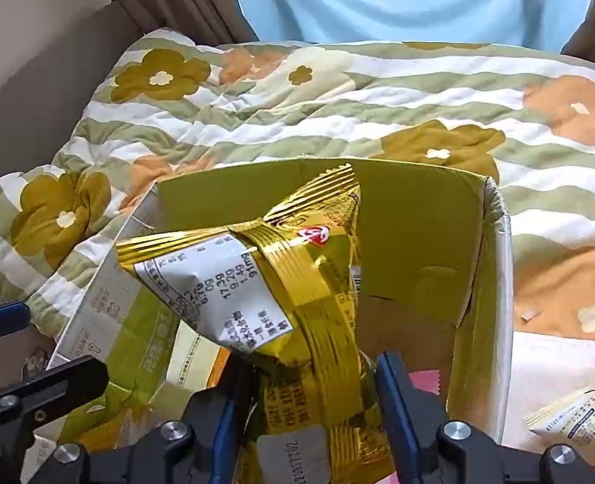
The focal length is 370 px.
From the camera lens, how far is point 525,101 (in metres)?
0.668

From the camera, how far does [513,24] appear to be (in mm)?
943

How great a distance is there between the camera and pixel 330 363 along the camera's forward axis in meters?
0.099

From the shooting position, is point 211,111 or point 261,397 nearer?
point 261,397

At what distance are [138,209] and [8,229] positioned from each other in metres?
0.665

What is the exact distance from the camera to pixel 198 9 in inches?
44.50

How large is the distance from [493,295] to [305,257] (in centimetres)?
10.0

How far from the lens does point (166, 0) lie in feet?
3.629

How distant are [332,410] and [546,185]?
622mm

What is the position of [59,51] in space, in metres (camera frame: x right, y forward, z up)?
(-0.829, 0.946, 0.679)

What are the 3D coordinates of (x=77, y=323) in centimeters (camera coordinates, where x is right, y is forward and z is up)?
(-15.5, 21.8, -5.4)

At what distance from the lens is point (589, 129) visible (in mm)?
575

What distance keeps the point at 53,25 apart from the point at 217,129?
836mm

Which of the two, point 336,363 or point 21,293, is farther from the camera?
point 21,293

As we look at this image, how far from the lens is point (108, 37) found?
1085 millimetres

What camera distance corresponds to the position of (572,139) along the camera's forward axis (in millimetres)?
574

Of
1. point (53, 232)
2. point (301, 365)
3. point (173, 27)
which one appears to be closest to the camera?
point (301, 365)

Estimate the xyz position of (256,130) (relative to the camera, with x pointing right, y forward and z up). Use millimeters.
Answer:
(-98, 849, 268)

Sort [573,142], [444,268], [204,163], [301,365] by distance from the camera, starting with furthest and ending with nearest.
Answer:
1. [204,163]
2. [573,142]
3. [444,268]
4. [301,365]

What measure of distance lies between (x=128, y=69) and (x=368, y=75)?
0.744 metres

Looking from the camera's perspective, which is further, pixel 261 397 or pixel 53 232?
pixel 53 232

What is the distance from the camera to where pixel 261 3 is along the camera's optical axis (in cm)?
120.1

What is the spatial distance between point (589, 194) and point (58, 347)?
0.748 m
